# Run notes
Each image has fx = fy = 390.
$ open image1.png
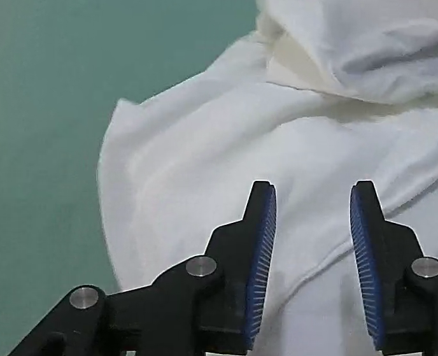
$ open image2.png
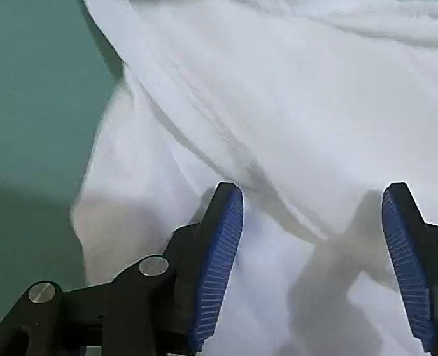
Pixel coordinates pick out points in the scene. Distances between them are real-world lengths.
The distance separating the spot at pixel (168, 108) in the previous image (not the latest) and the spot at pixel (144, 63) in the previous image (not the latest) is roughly 79 mm.
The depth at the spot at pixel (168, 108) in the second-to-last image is 236 mm.
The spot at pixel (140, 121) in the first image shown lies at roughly 239 mm from the camera.
